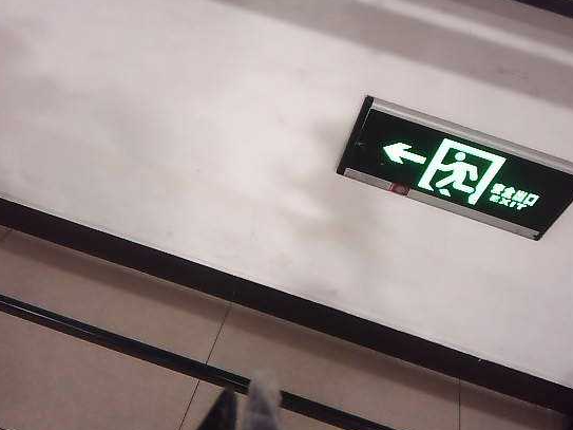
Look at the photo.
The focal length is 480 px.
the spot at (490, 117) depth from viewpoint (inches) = 29.6
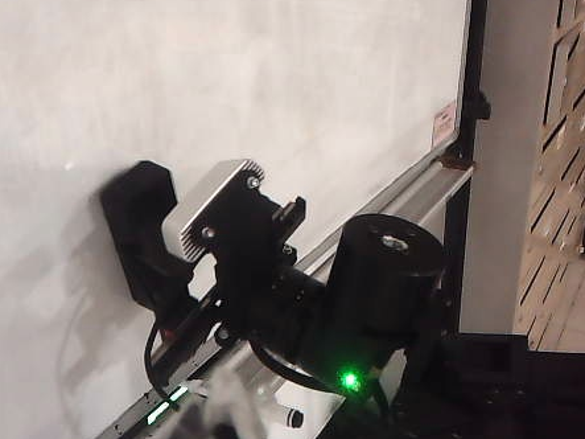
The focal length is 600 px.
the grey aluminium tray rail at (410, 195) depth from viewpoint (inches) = 34.8
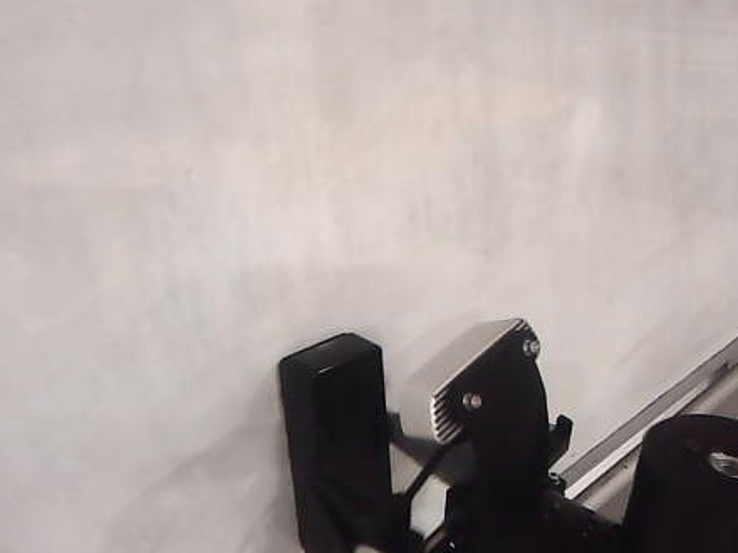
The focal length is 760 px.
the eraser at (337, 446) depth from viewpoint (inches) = 14.8
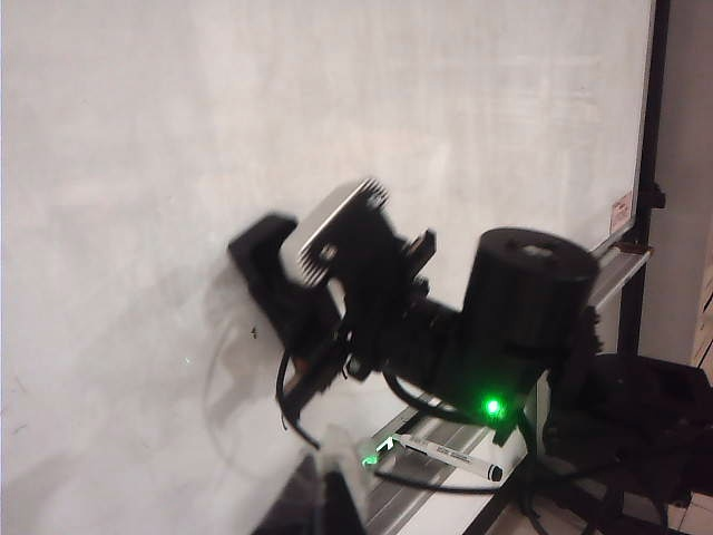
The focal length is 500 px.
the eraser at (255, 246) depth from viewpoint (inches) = 13.7
